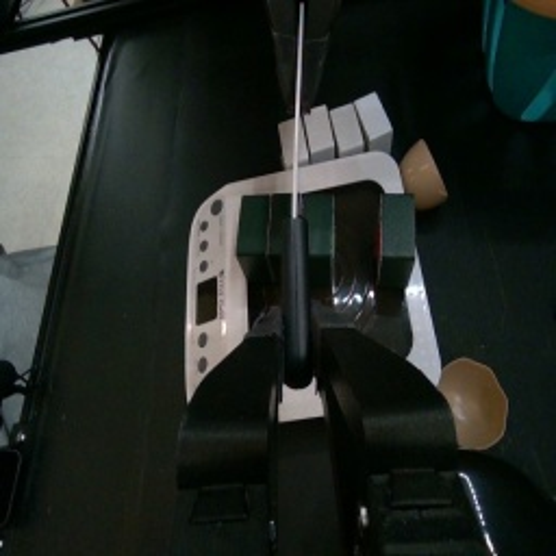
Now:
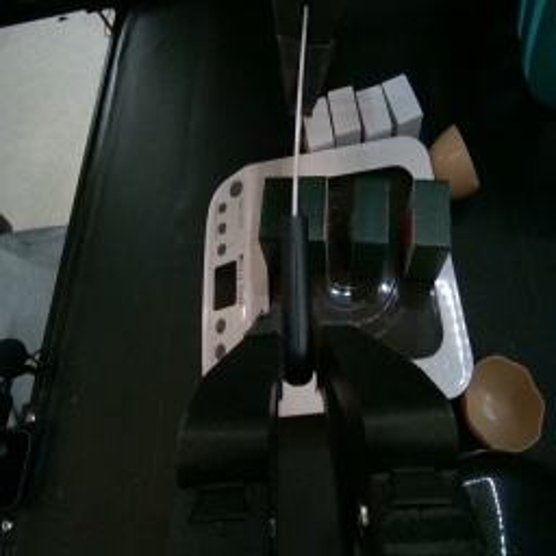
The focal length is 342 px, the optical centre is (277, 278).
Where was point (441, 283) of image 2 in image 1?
[411, 291]
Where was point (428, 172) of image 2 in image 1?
[398, 185]
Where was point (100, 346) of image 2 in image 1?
[88, 364]
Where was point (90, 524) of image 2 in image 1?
[78, 538]
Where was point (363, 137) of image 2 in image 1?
[337, 154]
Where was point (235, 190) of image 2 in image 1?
[216, 208]
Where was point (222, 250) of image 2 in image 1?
[204, 267]
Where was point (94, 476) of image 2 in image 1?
[82, 491]
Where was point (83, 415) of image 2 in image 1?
[72, 432]
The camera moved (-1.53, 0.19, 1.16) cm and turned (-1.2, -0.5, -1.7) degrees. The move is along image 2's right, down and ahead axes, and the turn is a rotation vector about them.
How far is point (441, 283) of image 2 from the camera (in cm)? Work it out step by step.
Match in image 1: (411, 291)
Lens distortion: small
Corrected for the turn = (411, 291) rotated by (1.2, 0.5, 1.7) degrees = (414, 288)
Disparity in x = 414 - 441 = -27 px
Pixels from centre = 414 - 277 = 137 px
Depth = (focal length * move right - pixels from centre * move ahead) / disparity = (342 * (-1.53) - 137 * 1.16) / (-27) = (-523.26 - 158.92) / (-27) = -682.18 / (-27) = 25.3 cm
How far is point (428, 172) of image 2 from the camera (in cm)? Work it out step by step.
Match in image 1: (398, 185)
Lens distortion: small, but non-square pixels can throw off triangulation
Depth by eye ~ 27.5 cm
